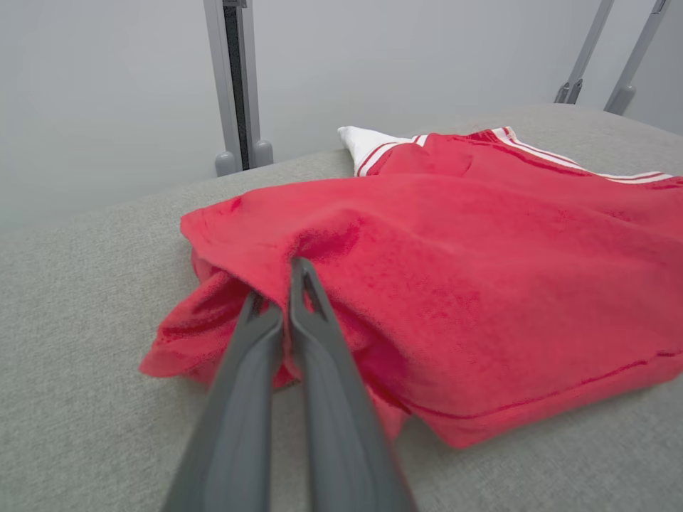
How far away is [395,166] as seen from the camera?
0.306m

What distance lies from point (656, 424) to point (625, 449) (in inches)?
0.98

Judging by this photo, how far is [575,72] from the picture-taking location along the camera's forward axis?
1.073 m

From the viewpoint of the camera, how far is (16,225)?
47.8 cm

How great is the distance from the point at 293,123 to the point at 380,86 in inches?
8.30

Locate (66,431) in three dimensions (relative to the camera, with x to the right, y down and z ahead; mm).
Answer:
(-125, 81, 136)

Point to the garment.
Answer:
(481, 270)

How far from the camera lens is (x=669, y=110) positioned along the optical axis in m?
0.985

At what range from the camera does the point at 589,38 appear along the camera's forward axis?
3.363ft

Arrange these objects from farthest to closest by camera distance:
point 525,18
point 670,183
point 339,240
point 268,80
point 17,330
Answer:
point 525,18 → point 268,80 → point 670,183 → point 17,330 → point 339,240

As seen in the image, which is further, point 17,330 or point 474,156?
point 474,156

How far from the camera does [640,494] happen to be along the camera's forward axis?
146mm

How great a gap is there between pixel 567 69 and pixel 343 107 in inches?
29.39

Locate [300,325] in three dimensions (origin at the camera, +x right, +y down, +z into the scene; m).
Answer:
(-0.009, 0.016, 0.078)

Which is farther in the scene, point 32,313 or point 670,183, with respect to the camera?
point 670,183

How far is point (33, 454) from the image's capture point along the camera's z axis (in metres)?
0.127

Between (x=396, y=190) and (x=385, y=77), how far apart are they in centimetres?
63.0

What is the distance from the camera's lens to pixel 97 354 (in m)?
0.168
